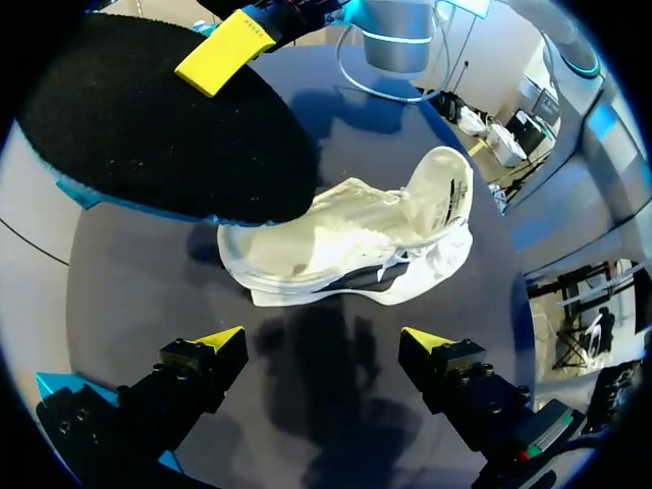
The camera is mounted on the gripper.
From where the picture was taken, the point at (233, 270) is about 173 millimeters away.
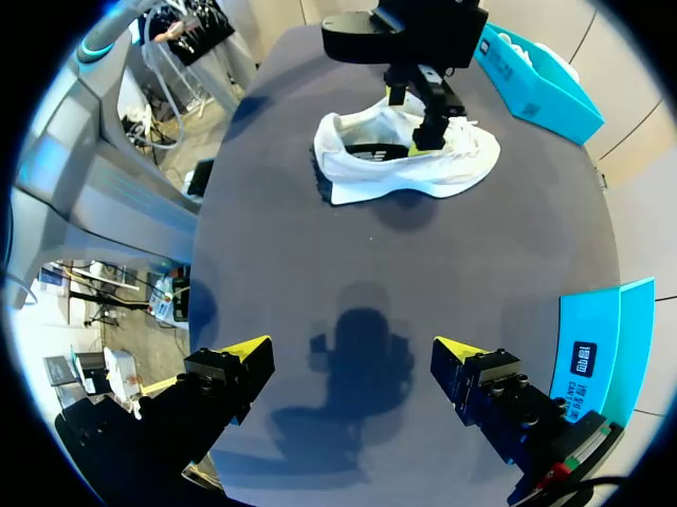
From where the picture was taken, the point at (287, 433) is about 255 millimeters away.
